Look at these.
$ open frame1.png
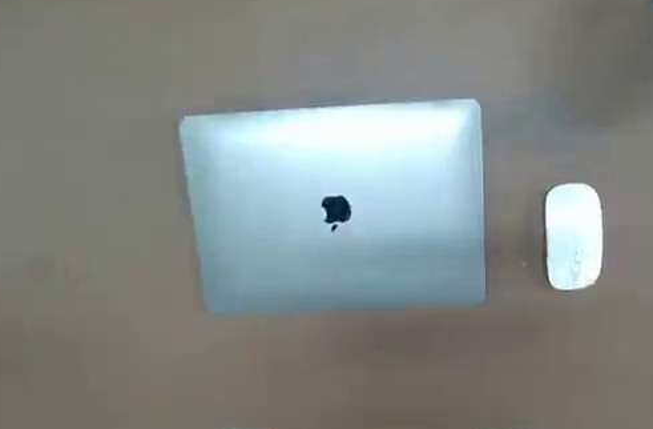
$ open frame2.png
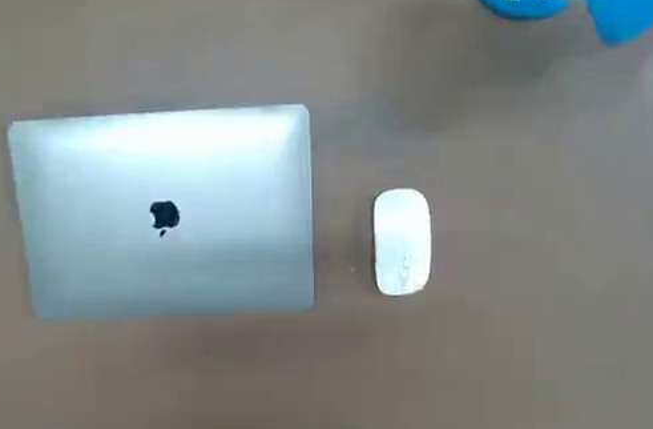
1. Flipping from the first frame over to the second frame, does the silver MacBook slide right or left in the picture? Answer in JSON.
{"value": "left"}
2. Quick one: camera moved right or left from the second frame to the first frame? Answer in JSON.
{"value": "left"}
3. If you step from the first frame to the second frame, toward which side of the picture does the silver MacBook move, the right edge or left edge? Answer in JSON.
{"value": "left edge"}
